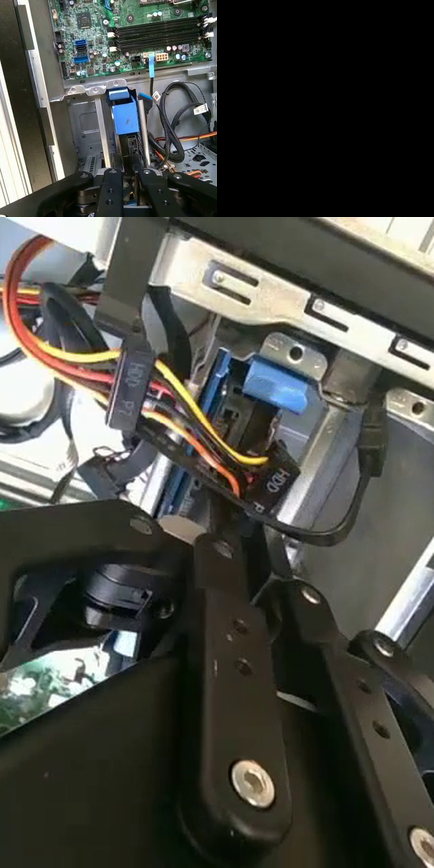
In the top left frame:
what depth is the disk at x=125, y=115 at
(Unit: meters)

0.158 m

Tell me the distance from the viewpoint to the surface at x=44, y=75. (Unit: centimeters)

14.6 cm

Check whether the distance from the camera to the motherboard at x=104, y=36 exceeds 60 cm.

No

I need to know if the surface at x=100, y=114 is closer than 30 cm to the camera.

Yes

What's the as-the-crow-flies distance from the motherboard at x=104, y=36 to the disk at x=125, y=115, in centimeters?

17.6 cm

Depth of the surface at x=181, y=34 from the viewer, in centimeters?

27.9 cm

